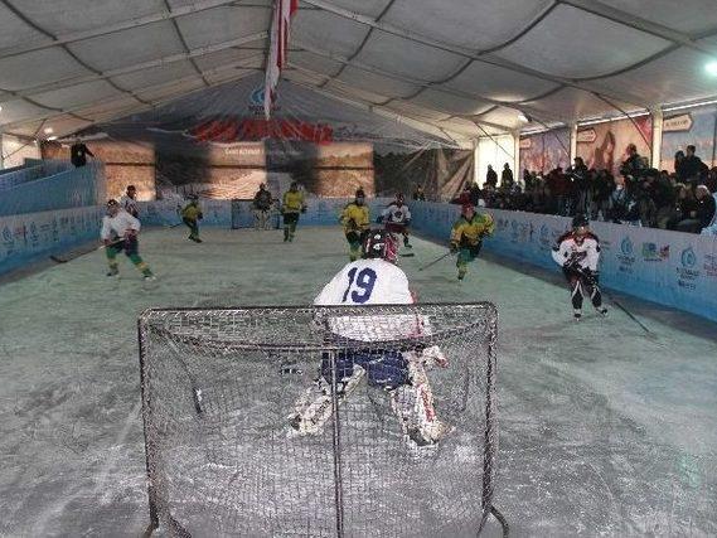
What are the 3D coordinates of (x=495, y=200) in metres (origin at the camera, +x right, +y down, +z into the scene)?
(4.80, -2.38, 21.31)

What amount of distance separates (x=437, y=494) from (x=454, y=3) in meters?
11.2

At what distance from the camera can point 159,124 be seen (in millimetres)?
28725

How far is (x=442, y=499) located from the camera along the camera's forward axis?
4.11 m

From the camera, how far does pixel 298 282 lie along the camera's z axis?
42.3 feet

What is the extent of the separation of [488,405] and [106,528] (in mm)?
2468

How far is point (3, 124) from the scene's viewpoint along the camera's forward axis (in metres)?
22.2

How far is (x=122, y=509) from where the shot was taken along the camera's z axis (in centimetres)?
400

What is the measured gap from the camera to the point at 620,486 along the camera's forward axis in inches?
167

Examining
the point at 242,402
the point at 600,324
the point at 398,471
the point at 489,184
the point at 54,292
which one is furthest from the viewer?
the point at 489,184

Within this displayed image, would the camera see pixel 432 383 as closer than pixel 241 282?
Yes

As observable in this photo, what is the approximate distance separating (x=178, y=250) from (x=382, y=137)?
14.0 m

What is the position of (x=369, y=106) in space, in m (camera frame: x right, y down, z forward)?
(0.54, -7.76, 29.15)

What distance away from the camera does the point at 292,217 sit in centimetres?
2100

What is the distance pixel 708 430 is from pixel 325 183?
1042 inches

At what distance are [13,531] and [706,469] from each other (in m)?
4.73

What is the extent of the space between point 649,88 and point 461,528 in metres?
14.3

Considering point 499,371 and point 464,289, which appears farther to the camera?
point 464,289

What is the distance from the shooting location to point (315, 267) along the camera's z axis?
15.1 metres

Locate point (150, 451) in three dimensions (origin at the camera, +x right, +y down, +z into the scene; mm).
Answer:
(-1235, 1085, 3638)

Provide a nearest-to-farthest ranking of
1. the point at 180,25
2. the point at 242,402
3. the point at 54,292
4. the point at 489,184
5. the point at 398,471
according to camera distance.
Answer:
1. the point at 398,471
2. the point at 242,402
3. the point at 54,292
4. the point at 180,25
5. the point at 489,184

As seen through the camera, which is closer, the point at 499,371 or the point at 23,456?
the point at 23,456

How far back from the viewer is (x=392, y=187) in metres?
31.2
